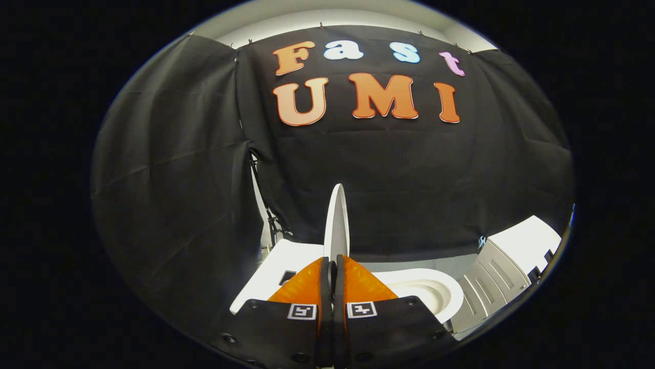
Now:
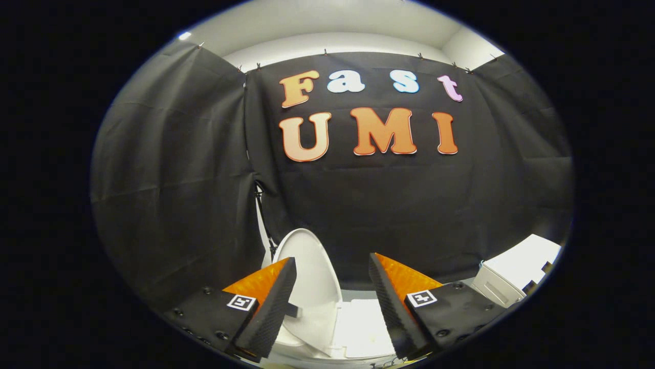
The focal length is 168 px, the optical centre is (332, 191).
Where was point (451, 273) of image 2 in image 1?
[451, 247]
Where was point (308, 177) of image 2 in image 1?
[305, 141]
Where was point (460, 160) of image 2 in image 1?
[462, 130]
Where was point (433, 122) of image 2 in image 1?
[435, 91]
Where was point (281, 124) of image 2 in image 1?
[275, 90]
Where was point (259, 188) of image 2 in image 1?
[254, 156]
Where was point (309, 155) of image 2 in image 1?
[305, 118]
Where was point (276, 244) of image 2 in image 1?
[275, 214]
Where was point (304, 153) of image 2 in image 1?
[300, 117]
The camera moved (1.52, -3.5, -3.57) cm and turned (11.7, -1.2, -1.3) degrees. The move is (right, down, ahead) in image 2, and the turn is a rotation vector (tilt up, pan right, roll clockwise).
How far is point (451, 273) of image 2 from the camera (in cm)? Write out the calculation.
Match in image 1: (451, 247)
Lens distortion: too large to triangulate
Depth by eye ≈ 102.2 cm
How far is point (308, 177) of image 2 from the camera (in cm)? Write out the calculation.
Match in image 1: (305, 141)
Lens distortion: too large to triangulate
Depth by eye ≈ 105.2 cm
